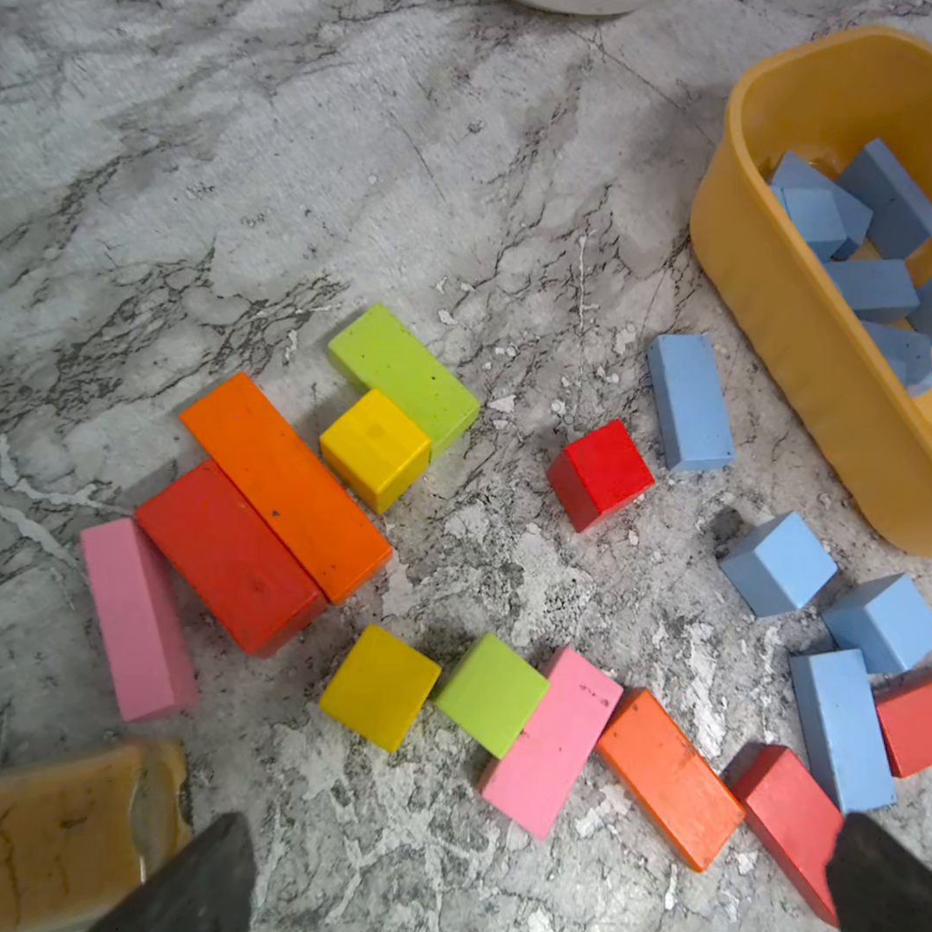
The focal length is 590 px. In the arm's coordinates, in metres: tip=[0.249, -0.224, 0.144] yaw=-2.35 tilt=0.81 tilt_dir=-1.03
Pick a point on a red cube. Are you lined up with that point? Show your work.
Red cube: at (596, 475)
Spot straight below the gripper: (442, 765)
Offset right in the image ~ 0.052 m
Offset up in the image ~ 0.099 m
Image right, in the arm's axes = (cos(yaw), sin(yaw)) = (cos(-2.35), sin(-2.35)) = (-0.703, -0.711)
Image up, in the arm's axes = (-sin(yaw), cos(yaw)) = (0.711, -0.703)
Move = offset right * image right + offset up * image up = 0.052 * (-0.703, -0.711) + 0.099 * (0.711, -0.703) = (0.034, -0.107) m
Goal = tip + move = (0.249, -0.224) + (0.034, -0.107) = (0.283, -0.331) m
Distance to move = sqrt(0.034**2 + (-0.107)**2) = 0.112 m
Lined up (within 0.02 m)? 0.112 >= 0.02, so no
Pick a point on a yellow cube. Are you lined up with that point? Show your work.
Yellow cube: at (376, 446)
Spot straight below the gripper: (442, 765)
Offset right in the image ~ -0.031 m
Offset up in the image ~ 0.103 m
Image right, in the arm's axes = (cos(yaw), sin(yaw)) = (cos(-2.35), sin(-2.35)) = (-0.703, -0.711)
Image up, in the arm's axes = (-sin(yaw), cos(yaw)) = (0.711, -0.703)
Move = offset right * image right + offset up * image up = -0.031 * (-0.703, -0.711) + 0.103 * (0.711, -0.703) = (0.095, -0.050) m
Goal = tip + move = (0.249, -0.224) + (0.095, -0.050) = (0.344, -0.274) m
Distance to move = sqrt(0.095**2 + (-0.050)**2) = 0.107 m
Lined up (within 0.02 m)? 0.107 >= 0.02, so no
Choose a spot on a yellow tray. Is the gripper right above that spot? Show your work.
Yellow tray: at (870, 83)
Spot straight below the gripper: (442, 765)
Offset right in the image ~ 0.208 m
Offset up in the image ~ 0.316 m
Image right, in the arm's axes = (cos(yaw), sin(yaw)) = (cos(-2.35), sin(-2.35)) = (-0.703, -0.711)
Image up, in the arm's axes = (-sin(yaw), cos(yaw)) = (0.711, -0.703)
Move = offset right * image right + offset up * image up = 0.208 * (-0.703, -0.711) + 0.316 * (0.711, -0.703) = (0.078, -0.370) m
Goal = tip + move = (0.249, -0.224) + (0.078, -0.370) = (0.327, -0.594) m
Distance to move = sqrt(0.078**2 + (-0.370)**2) = 0.378 m
Lined up (within 0.02 m)? 0.378 >= 0.02, so no
